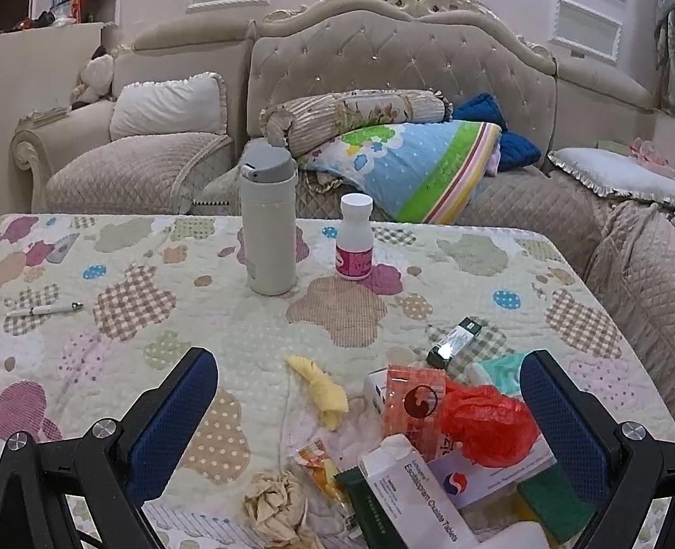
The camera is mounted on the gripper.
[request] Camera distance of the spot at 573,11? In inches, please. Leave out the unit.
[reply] 48.7
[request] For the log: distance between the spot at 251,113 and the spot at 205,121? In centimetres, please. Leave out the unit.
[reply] 22.5
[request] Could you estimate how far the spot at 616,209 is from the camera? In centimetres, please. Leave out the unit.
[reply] 104.9
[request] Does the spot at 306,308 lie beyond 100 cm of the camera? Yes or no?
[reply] no
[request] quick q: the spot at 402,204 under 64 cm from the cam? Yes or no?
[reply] no
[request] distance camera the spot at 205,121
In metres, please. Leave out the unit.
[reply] 1.525
